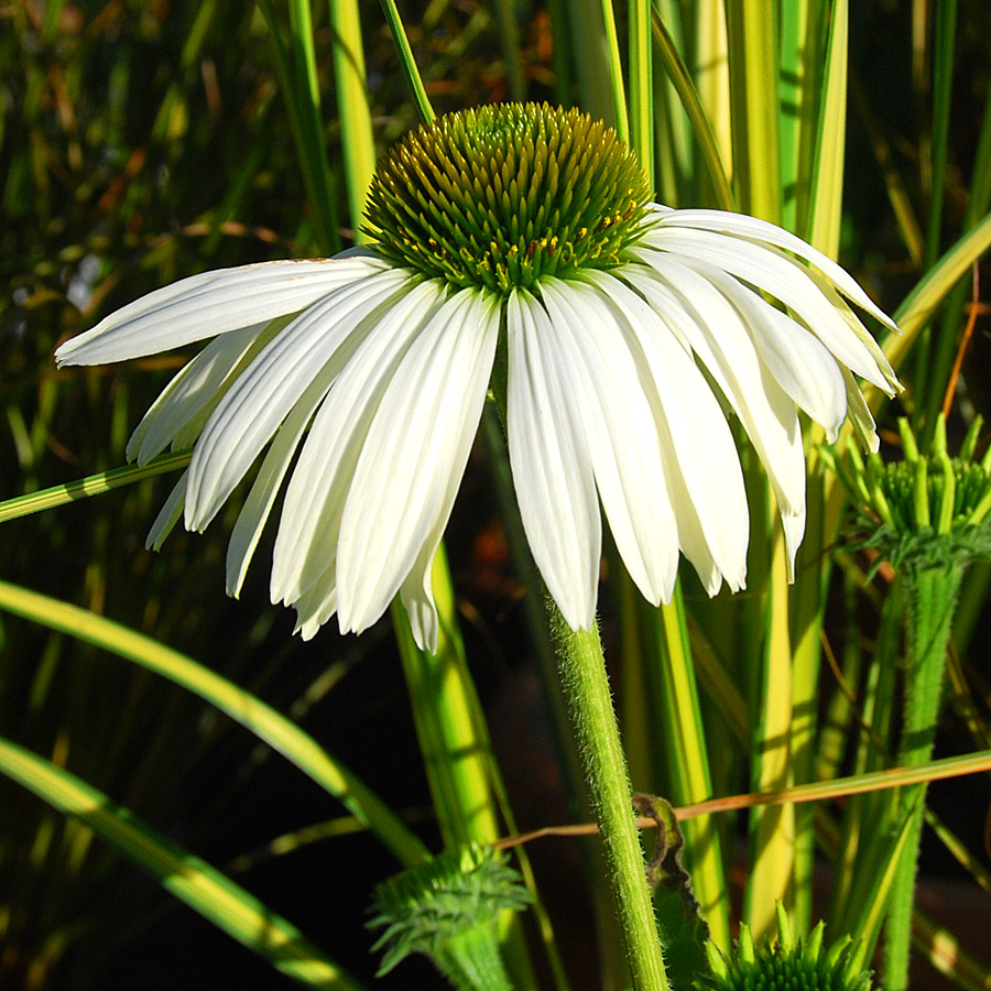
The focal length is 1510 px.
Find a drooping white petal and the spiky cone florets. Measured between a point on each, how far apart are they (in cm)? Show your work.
Drooping white petal: at (413, 455), depth: about 15.6 cm
Spiky cone florets: at (508, 196), depth: about 18.6 cm
Gap across the image: about 3.4 cm
Depth gap = 18.6 - 15.6 = 3.0 cm
Total distance = sqrt(gap across the image^2 + depth gap^2) = sqrt(3.4^2 + 3.0^2) = 4.5 cm
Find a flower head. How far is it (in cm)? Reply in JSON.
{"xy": [565, 348], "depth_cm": 15.8}
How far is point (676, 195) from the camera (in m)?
0.270
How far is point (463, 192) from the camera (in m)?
0.186
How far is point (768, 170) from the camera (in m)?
0.225
